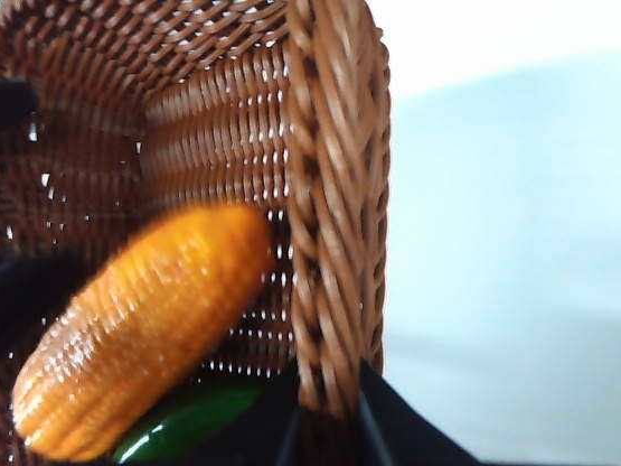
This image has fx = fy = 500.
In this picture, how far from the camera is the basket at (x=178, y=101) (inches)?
9.1 inches
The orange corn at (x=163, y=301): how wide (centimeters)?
4.5 centimeters
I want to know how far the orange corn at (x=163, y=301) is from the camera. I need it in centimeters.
16.3 centimeters
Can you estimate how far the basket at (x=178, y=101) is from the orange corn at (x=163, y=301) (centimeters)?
11.1 centimeters
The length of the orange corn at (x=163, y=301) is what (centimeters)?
11.0 centimeters
